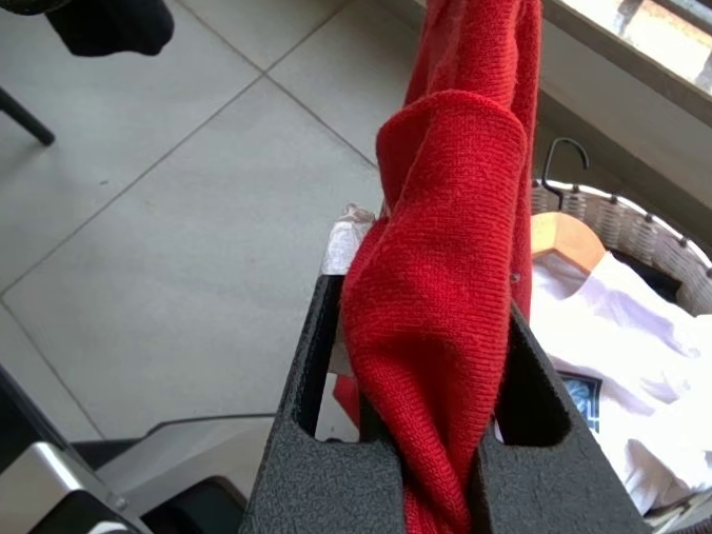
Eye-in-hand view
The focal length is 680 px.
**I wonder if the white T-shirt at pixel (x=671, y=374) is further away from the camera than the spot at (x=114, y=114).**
no

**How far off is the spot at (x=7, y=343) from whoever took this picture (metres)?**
approx. 1.094 m

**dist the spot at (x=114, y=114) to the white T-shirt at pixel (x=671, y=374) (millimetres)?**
approx. 1024 mm

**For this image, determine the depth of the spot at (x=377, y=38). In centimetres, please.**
approx. 116.2 cm

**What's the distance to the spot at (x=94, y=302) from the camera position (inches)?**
approx. 43.0 in

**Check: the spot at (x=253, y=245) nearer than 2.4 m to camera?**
yes

